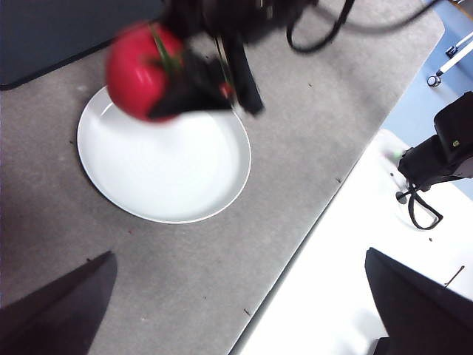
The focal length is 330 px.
in-plane offset from the tool axis to the tomato at (137, 70): Left 8 cm, up 6 cm
the tomato at (137, 70) forward distance from tips along the tool axis: 17 cm
end effector tip to the plate at (164, 166) distance: 26 cm
